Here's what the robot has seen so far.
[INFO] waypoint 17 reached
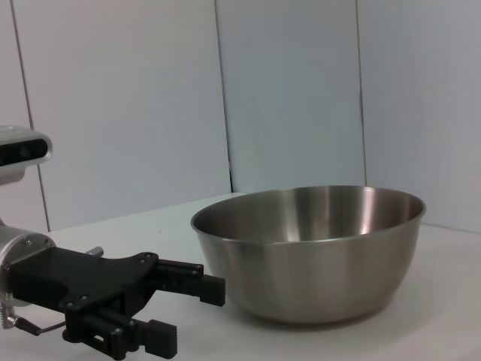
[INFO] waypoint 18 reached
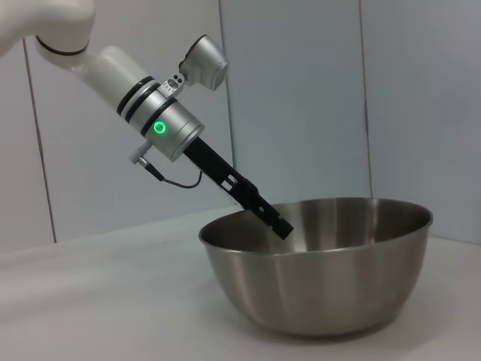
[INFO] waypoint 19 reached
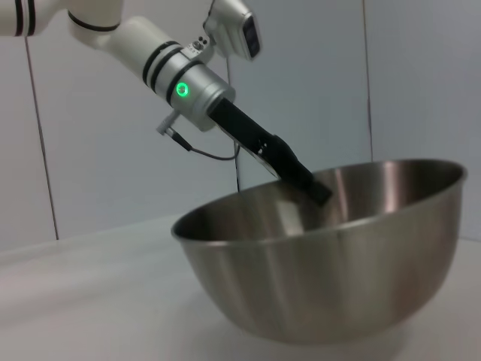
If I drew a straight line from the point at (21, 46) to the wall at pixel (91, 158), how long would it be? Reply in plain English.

roughly 8.8 inches

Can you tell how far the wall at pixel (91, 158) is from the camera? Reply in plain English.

About 34.3 inches from the camera.

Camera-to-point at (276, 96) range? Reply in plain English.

The depth is 35.7 inches.

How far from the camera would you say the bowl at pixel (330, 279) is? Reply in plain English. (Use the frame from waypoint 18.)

That's 13.9 inches.

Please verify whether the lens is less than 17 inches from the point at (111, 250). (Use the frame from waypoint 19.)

Nope

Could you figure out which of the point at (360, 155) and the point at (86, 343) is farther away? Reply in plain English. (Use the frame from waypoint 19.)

the point at (360, 155)

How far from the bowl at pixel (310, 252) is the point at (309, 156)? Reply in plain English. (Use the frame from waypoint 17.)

It's about 20.2 inches.

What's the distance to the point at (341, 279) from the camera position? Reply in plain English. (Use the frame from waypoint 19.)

Estimated at 10.1 inches.

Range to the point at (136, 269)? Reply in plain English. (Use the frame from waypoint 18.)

The camera is 25.4 inches from the point at (136, 269).

